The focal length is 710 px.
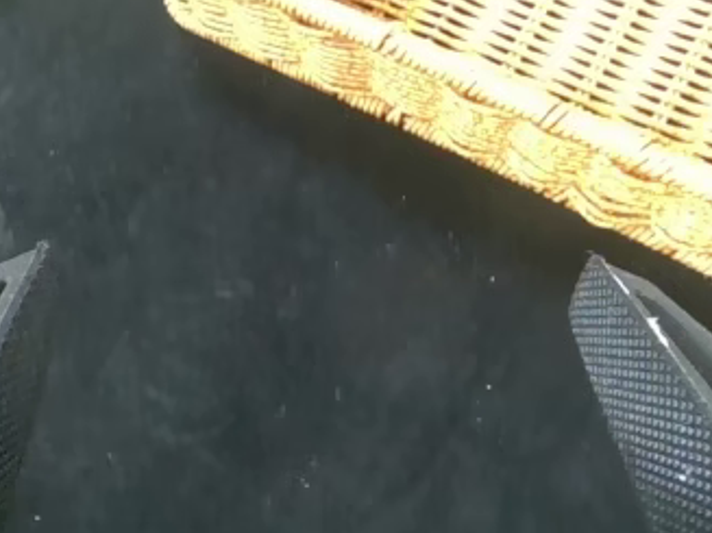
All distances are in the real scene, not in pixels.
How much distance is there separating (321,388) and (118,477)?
0.091 metres

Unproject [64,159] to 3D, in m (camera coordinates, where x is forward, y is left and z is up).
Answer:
(0.311, 0.133, 0.049)

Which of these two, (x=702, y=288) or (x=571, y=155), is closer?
(x=571, y=155)

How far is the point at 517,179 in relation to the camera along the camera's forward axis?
0.277m

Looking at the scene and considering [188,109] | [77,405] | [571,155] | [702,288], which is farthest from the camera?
[188,109]

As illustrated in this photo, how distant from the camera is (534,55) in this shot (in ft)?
0.929

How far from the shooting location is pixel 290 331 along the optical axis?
0.278 metres

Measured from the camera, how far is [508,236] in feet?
0.903

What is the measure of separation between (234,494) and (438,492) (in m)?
0.078

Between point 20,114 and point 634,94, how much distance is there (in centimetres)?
26.1

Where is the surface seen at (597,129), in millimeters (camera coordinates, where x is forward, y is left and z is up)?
(210, -66, 38)

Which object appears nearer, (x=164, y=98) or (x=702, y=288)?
(x=702, y=288)

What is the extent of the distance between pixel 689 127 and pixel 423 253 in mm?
101

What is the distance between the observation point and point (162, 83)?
1.025 ft

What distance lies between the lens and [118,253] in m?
0.296

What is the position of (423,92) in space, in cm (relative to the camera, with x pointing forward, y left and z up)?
(25.5, -2.2, 6.0)

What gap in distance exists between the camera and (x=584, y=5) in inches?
11.22

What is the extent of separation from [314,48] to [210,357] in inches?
4.95

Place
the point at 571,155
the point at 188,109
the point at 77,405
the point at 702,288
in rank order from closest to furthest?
the point at 571,155
the point at 702,288
the point at 77,405
the point at 188,109

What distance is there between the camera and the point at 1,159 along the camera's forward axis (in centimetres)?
31.5

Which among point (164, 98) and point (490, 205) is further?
point (164, 98)

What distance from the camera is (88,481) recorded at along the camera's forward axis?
275 mm

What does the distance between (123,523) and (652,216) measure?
0.224 m
